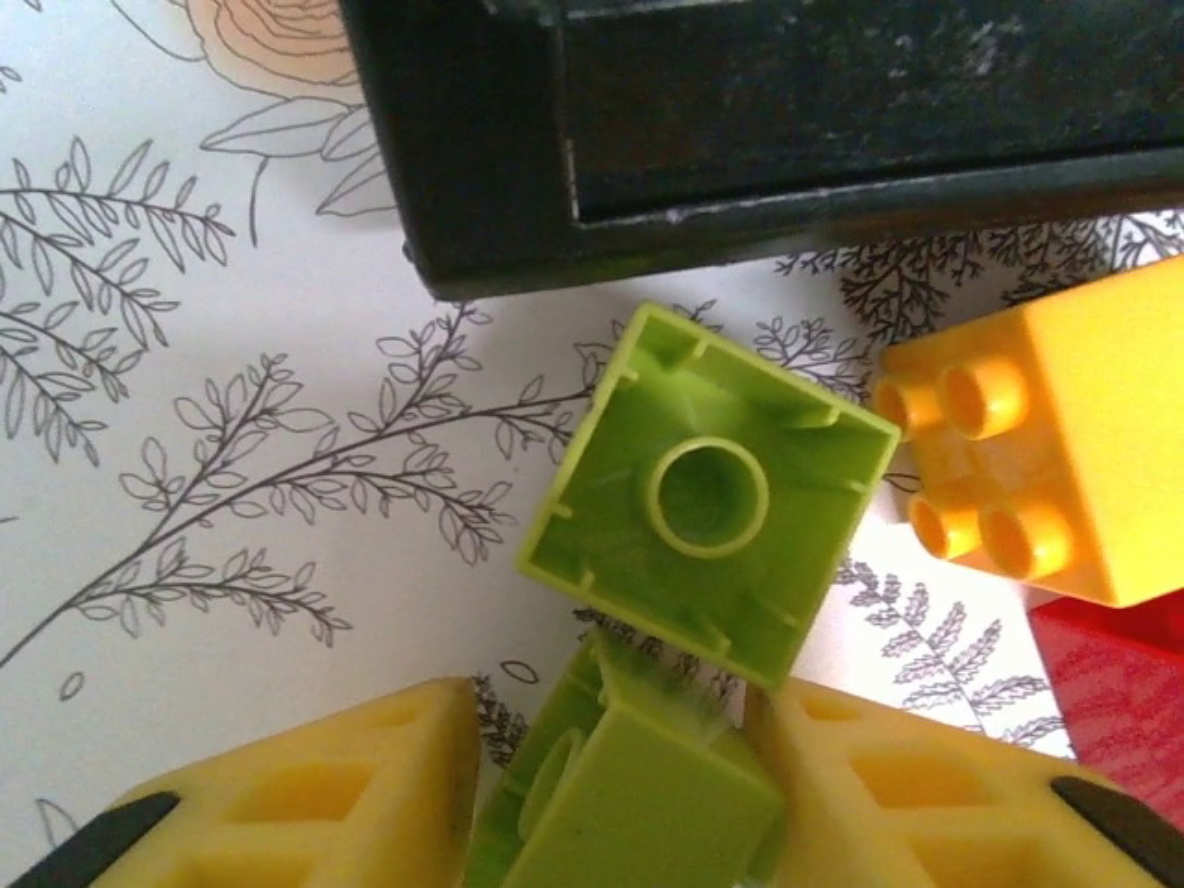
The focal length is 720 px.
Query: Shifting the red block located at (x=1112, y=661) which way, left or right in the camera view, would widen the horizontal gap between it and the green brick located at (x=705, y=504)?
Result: right
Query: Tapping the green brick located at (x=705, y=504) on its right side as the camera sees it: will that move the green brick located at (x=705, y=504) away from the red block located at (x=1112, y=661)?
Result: yes
